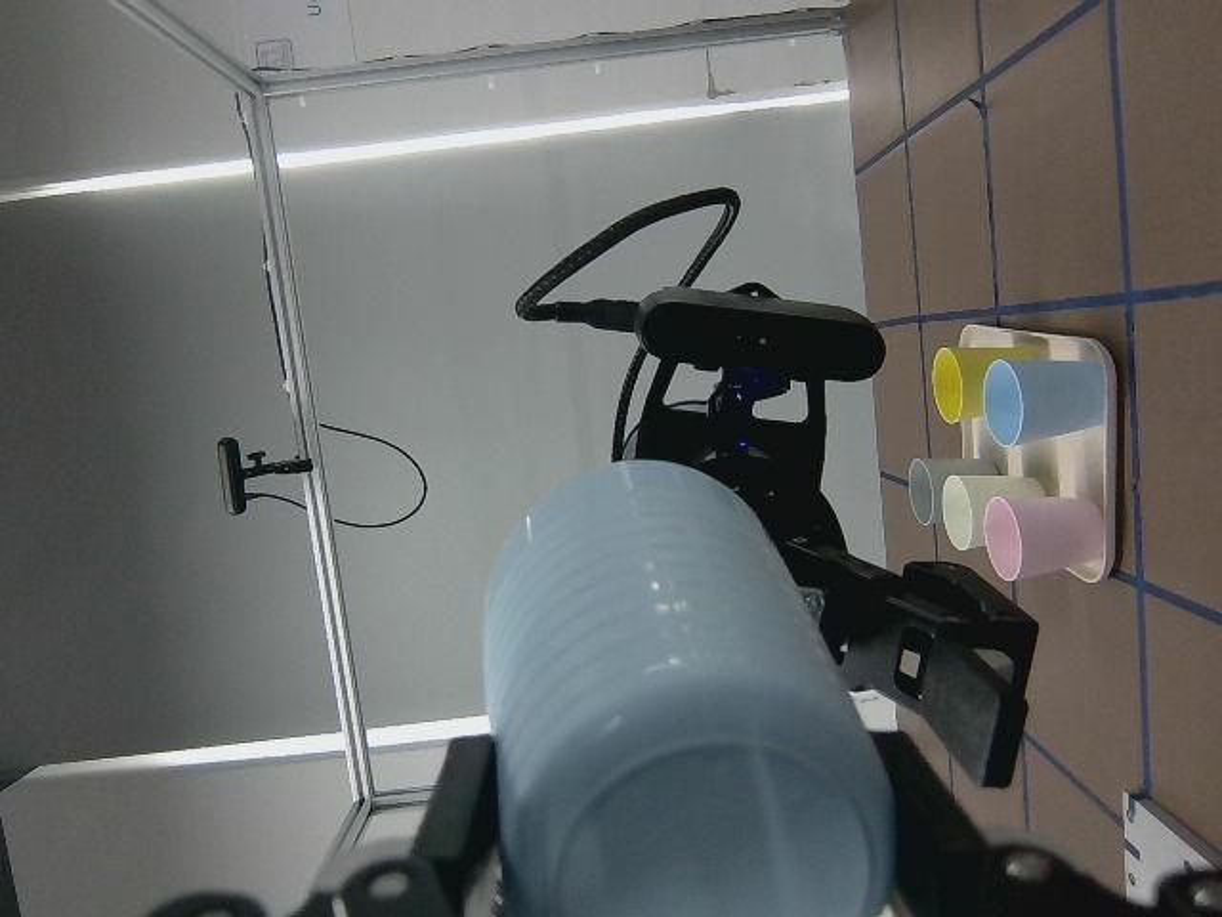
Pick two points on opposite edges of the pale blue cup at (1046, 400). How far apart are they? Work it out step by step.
Real span: about 6.5 cm
Endpoints: (1046, 362), (1046, 438)
Span in the image = 438 - 362 = 76 px
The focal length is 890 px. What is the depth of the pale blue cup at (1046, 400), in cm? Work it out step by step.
Distance = focal length * real span / span in the image = 890 * 6.5 / 76 = 76.1 cm
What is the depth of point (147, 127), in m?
2.05
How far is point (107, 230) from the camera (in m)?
2.10
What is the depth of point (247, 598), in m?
2.26
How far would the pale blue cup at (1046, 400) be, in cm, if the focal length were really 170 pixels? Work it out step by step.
Distance = focal length * real span / span in the image = 170 * 6.5 / 76 = 14.5 cm
